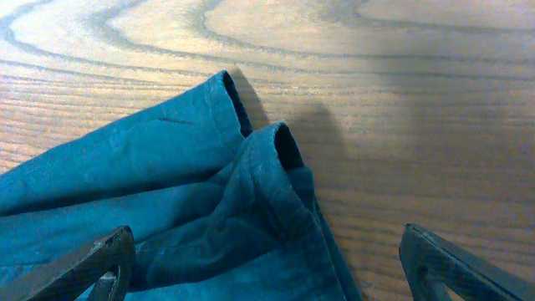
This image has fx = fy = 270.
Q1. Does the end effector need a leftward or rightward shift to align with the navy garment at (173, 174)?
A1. The navy garment at (173, 174)? left.

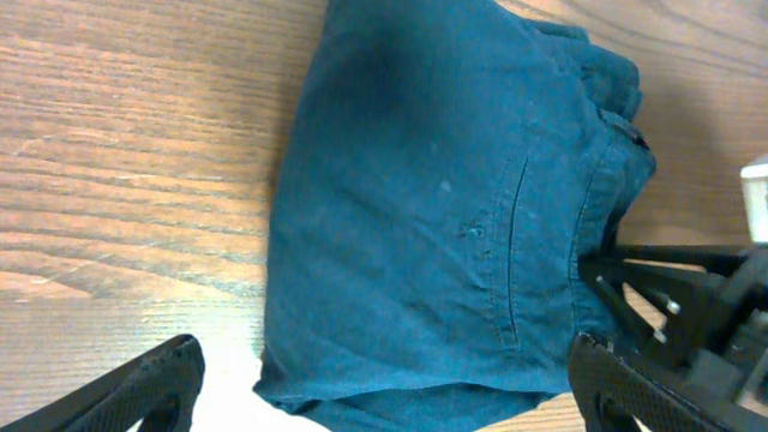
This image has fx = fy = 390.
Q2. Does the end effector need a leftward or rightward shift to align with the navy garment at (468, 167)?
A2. The navy garment at (468, 167)? right.

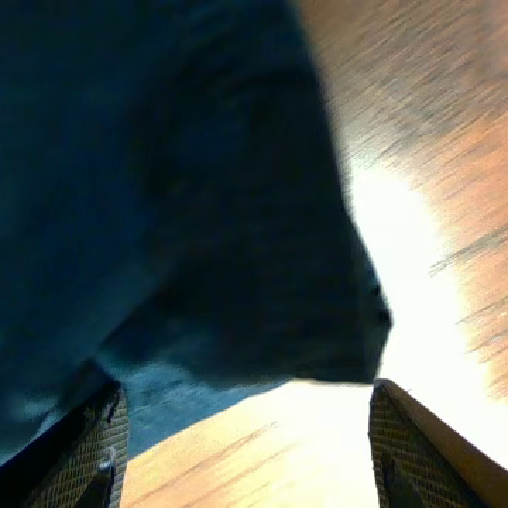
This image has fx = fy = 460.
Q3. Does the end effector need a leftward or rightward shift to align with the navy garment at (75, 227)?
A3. The navy garment at (75, 227)? left.

